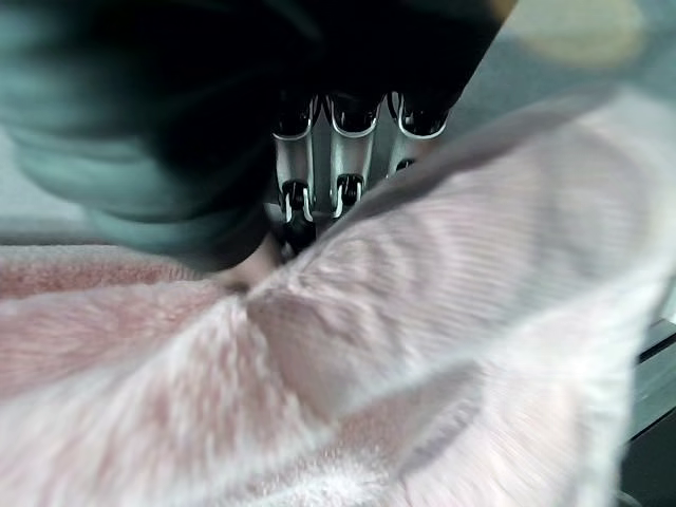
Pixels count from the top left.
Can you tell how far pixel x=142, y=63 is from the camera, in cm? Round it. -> around 6 centimeters
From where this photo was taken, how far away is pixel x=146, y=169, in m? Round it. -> around 0.08 meters
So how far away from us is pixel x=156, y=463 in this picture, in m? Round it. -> around 0.10 meters
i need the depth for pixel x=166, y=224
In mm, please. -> around 99 millimeters
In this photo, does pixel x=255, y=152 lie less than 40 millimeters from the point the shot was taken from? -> no
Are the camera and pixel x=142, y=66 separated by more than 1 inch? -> yes
